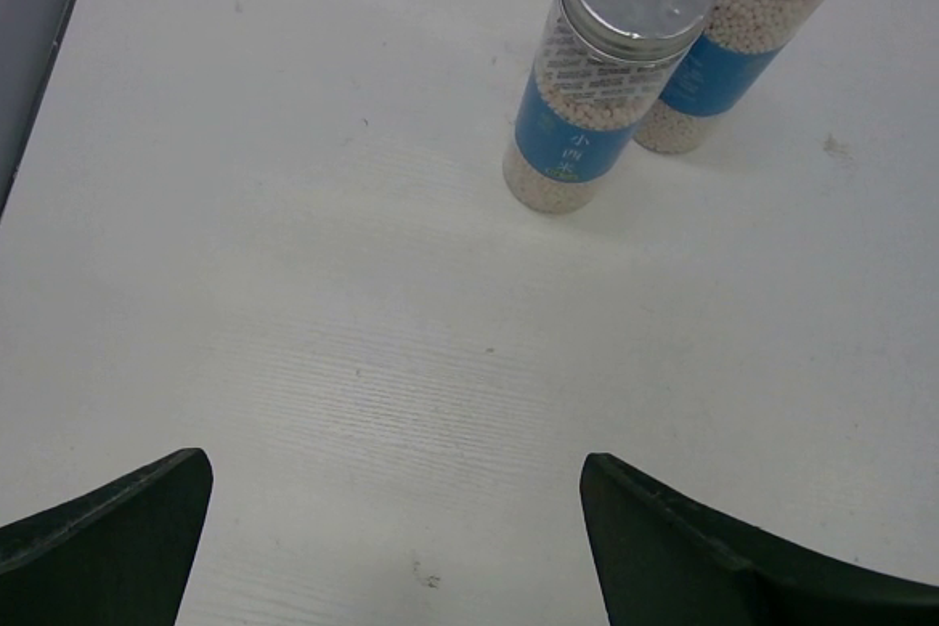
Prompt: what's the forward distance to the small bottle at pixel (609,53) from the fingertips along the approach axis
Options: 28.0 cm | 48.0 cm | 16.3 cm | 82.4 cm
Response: 16.3 cm

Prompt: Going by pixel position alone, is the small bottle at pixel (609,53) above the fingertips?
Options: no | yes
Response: yes

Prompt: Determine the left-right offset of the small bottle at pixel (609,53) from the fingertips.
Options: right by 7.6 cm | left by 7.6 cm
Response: right by 7.6 cm

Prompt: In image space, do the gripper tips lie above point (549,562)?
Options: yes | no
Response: yes

